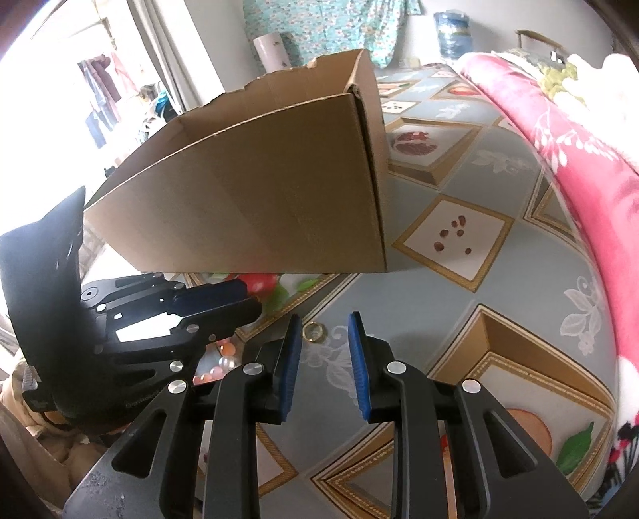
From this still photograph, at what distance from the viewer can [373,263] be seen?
15.0 cm

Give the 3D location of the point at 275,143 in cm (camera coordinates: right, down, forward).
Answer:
(-2.0, -4.8, 8.9)

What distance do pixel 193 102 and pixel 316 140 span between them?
1974mm

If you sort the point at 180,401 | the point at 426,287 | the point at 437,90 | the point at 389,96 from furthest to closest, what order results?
the point at 389,96, the point at 437,90, the point at 426,287, the point at 180,401

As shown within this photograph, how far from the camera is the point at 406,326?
131 mm

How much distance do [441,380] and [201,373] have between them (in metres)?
0.154

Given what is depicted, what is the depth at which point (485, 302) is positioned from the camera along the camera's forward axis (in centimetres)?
11.9

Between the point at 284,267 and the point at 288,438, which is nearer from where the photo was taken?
the point at 288,438

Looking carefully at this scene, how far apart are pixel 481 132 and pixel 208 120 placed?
0.364 m

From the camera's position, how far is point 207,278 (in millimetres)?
203

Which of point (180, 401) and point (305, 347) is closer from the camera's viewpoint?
point (180, 401)

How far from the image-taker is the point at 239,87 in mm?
1413

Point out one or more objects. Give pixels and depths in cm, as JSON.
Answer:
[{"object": "patterned bed cover", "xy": [499, 192], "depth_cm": 15.5}, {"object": "cardboard box", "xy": [260, 200], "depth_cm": 11.7}]

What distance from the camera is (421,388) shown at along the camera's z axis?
6.6 centimetres

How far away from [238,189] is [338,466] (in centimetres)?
15.1

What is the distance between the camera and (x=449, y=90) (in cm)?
30.4

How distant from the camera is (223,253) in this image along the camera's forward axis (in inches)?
6.63

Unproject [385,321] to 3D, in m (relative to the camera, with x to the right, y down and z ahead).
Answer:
(0.035, 0.034, 0.138)
